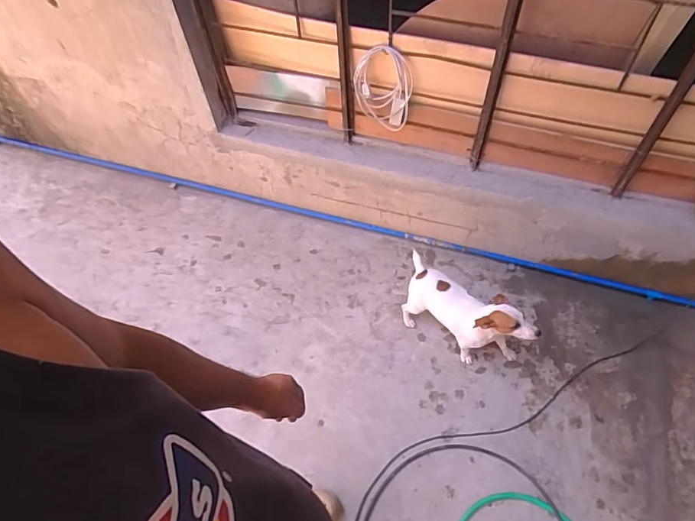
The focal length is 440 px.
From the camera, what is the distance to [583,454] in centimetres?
137.7

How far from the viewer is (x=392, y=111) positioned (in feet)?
5.157

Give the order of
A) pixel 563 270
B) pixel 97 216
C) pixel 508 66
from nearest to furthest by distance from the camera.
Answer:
pixel 508 66 → pixel 563 270 → pixel 97 216

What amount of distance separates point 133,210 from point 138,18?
2.894 ft

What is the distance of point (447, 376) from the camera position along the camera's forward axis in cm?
156.9

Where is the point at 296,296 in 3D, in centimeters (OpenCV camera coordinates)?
(-20.8, 15.1, 183.8)

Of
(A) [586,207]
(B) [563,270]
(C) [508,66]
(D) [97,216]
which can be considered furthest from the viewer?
(D) [97,216]

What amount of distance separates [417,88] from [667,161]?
0.868m

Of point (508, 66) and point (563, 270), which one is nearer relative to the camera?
point (508, 66)

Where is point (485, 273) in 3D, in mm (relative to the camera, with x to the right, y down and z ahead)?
(585, 53, 1804)

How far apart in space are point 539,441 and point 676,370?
605 millimetres

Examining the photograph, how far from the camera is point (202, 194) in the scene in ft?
7.122

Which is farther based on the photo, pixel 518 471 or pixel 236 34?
pixel 236 34

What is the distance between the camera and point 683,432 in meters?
1.382

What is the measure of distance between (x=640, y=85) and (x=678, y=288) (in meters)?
0.811

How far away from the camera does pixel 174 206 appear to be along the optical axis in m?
2.099

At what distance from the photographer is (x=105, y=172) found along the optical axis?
224.3 centimetres

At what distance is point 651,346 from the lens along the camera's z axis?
1565 mm

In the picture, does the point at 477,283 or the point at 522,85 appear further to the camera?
the point at 477,283

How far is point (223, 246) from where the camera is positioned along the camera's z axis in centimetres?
200.6

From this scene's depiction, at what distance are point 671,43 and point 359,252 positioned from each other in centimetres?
130.5

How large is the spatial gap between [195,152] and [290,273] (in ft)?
2.244

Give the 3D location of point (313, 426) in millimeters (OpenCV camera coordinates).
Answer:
(-110, 559, 1483)
